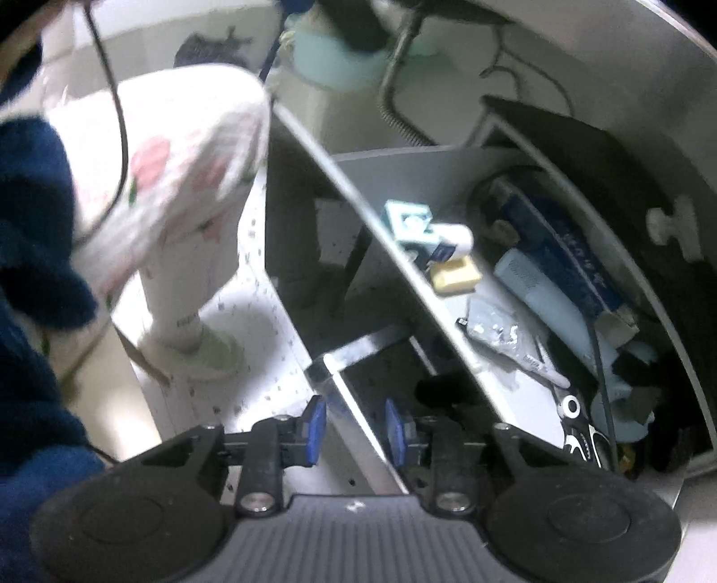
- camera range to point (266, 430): 9.0 cm
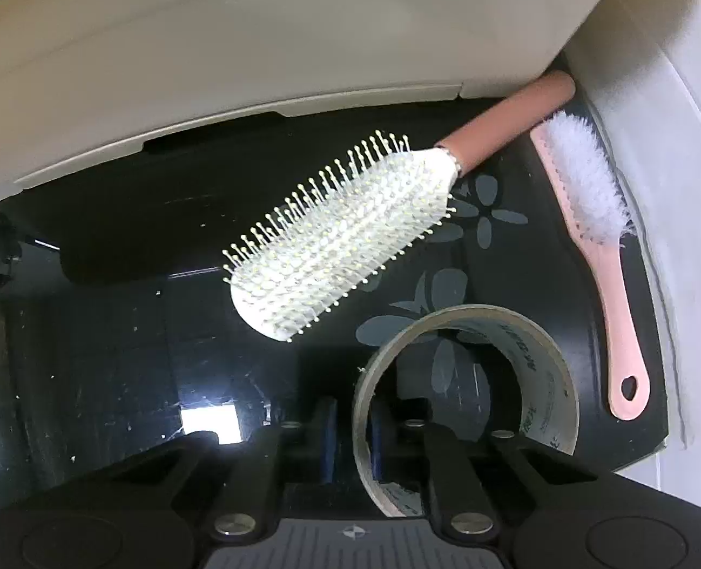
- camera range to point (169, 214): 18.1 cm
